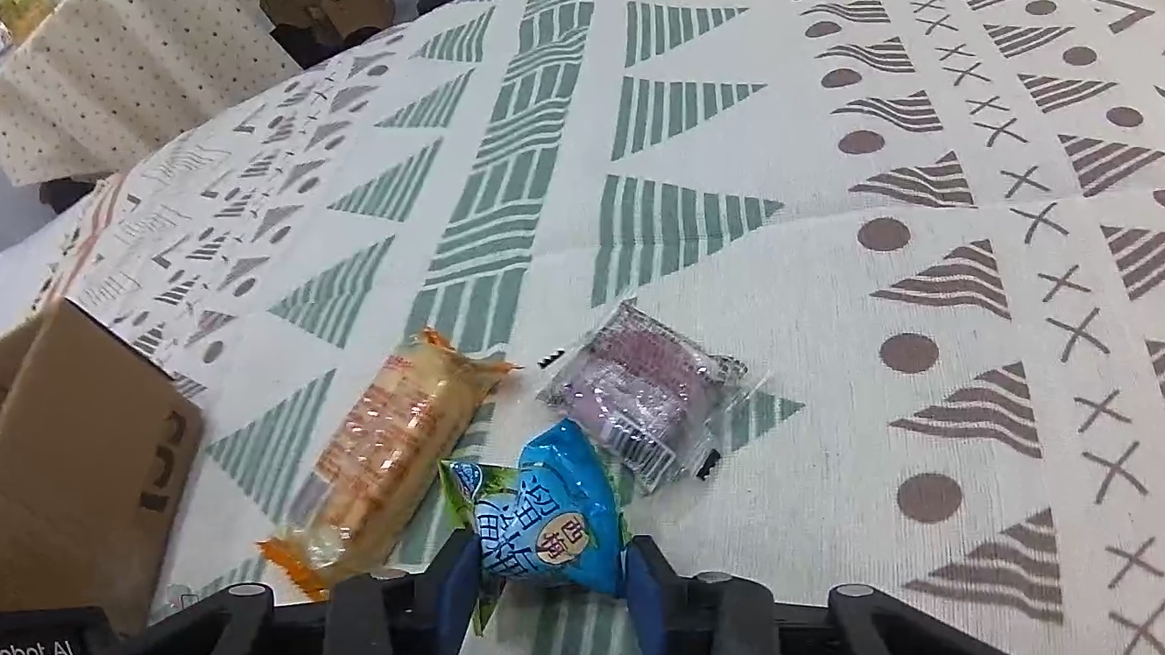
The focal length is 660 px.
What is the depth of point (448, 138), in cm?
34.9
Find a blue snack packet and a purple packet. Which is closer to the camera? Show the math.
Blue snack packet: at (549, 523), depth ≈ 13.4 cm
Purple packet: at (641, 383), depth ≈ 18.3 cm
Compare the depths: 13.4 < 18.3
Answer: blue snack packet
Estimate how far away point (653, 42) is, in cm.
31.7
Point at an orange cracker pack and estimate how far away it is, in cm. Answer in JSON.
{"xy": [395, 451], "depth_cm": 20.1}
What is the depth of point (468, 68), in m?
0.394
